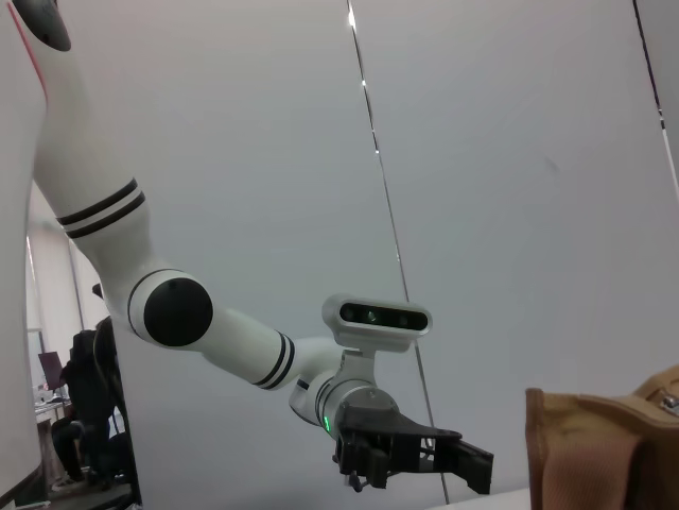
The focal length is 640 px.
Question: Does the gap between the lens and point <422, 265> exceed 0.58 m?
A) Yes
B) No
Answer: A

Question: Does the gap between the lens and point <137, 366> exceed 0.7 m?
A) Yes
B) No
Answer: A

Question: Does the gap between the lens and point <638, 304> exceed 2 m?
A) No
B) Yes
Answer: A

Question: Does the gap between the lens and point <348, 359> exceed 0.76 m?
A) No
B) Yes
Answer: A

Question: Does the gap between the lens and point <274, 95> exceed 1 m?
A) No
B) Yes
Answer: A

